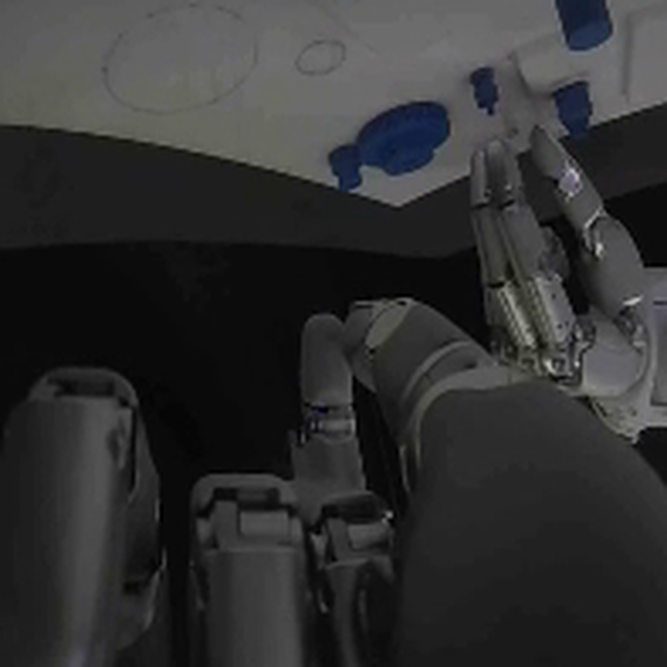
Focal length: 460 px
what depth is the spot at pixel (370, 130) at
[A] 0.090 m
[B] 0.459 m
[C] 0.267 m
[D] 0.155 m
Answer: [C]
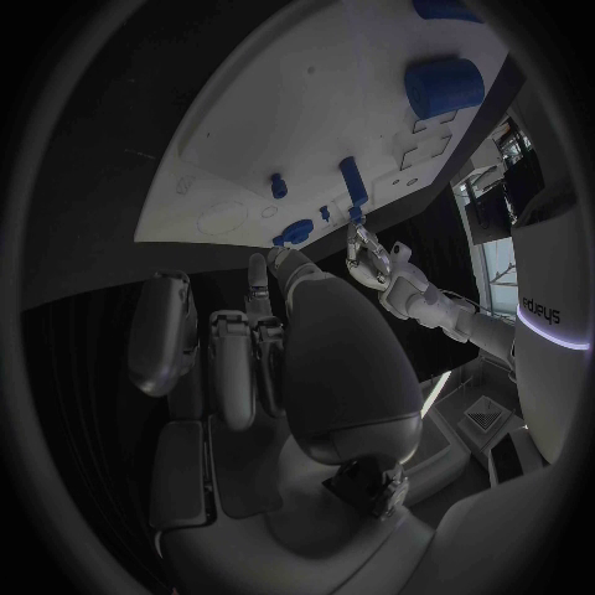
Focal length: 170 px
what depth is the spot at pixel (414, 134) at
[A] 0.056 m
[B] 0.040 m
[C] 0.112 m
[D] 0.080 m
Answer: [C]
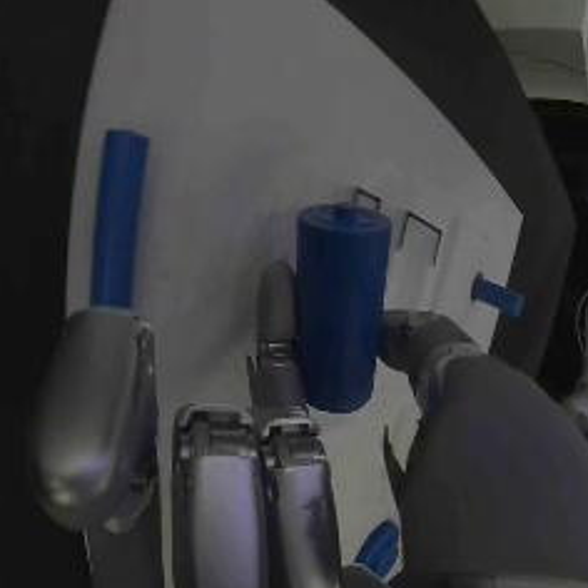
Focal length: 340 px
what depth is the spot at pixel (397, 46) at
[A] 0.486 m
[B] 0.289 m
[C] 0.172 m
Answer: [C]
